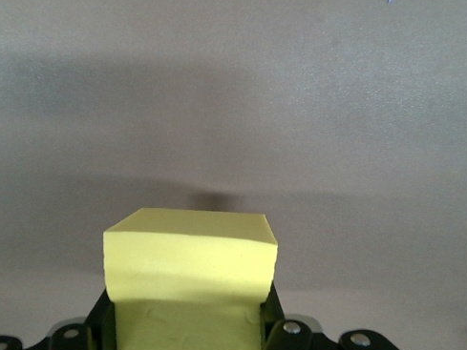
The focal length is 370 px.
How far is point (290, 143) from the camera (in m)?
0.218
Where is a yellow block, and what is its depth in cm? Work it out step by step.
Pixel: (188, 273)
Edge pixels: (110, 298), (265, 298)
Span in pixels = 265 - 110 = 155 px
True span ≈ 5.7 cm
Distance from the camera = focal length · true span / span in pixels = 370 · 5.7 / 155 = 13.6 cm
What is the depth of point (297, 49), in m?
0.207
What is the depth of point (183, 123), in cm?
21.8
